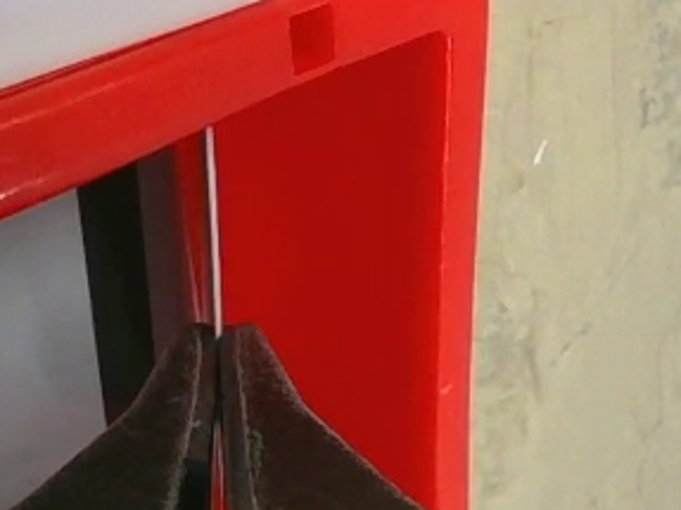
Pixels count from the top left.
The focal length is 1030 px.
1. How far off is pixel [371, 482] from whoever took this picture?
About 8.8 cm
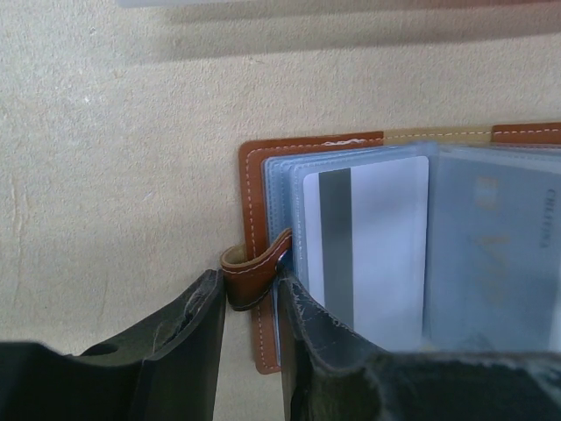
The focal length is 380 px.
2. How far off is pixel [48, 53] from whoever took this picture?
About 12.4 cm
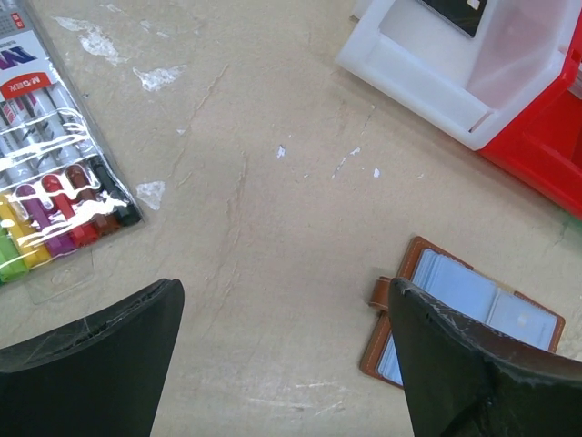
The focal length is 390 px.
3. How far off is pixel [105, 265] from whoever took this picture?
About 22.4 cm
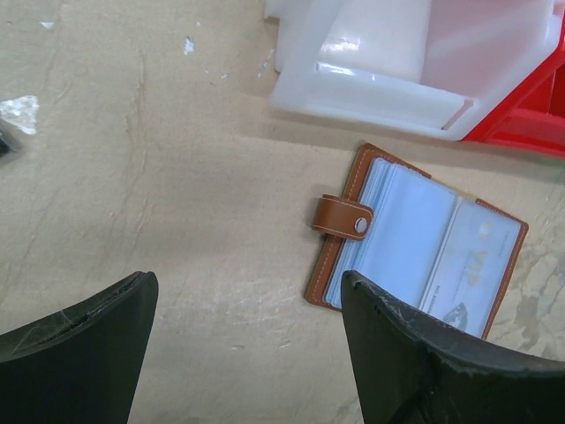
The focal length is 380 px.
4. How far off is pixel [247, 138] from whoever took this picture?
About 20.9 cm
